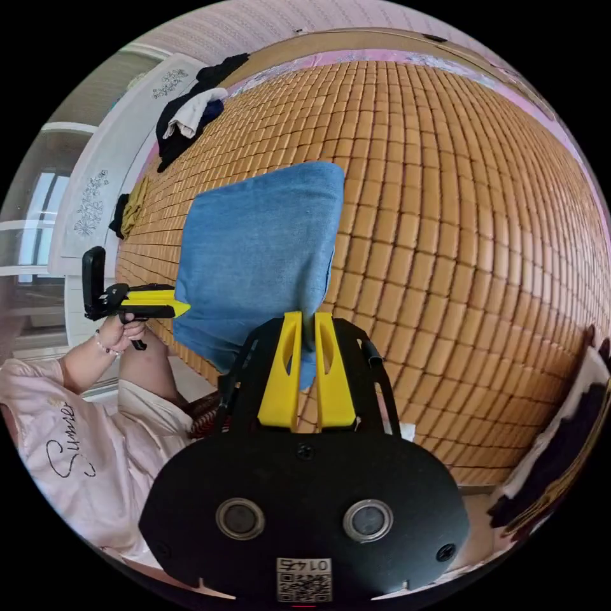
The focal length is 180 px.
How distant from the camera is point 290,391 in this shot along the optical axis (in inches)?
2.69

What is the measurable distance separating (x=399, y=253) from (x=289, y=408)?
168 mm

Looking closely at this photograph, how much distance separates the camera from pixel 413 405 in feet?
0.51

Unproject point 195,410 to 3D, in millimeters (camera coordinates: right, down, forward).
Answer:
(-351, 308, 454)

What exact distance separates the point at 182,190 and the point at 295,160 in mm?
339

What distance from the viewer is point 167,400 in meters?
0.38

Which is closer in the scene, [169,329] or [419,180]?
[419,180]

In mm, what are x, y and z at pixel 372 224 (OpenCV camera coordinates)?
(70, -93, 167)

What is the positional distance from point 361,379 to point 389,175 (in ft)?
0.71

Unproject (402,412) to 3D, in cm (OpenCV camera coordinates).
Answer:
(10.4, 10.7, 16.0)

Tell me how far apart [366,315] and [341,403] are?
0.12m

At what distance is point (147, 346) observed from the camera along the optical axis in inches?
16.23

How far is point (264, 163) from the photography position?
0.23 m

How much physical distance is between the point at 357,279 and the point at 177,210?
455 millimetres

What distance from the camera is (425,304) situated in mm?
150

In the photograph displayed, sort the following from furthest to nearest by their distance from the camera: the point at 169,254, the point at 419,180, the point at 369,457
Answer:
the point at 169,254 > the point at 419,180 > the point at 369,457

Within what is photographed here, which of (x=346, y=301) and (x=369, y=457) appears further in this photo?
(x=346, y=301)

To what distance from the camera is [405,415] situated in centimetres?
15.8

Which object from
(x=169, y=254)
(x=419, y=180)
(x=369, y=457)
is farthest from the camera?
(x=169, y=254)

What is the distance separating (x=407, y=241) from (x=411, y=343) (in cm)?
10.1

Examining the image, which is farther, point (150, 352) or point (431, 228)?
point (150, 352)

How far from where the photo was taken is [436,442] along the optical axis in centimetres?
14.2

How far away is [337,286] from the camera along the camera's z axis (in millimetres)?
185
